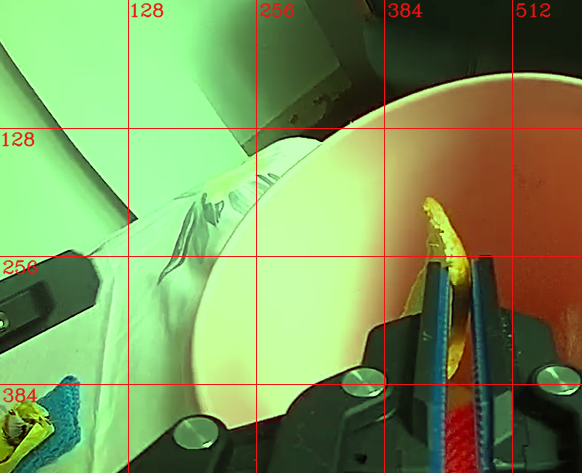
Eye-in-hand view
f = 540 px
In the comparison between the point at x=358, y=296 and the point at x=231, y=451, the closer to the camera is the point at x=231, y=451.
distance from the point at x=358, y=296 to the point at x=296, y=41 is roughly 1.170 m
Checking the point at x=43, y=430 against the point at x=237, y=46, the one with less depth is the point at x=43, y=430.
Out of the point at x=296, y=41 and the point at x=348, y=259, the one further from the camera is the point at x=296, y=41.
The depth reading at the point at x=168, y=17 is 1.208 m.
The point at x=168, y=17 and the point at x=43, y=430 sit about 1.091 m from each other.
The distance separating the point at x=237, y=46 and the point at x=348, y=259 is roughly 1.114 m.
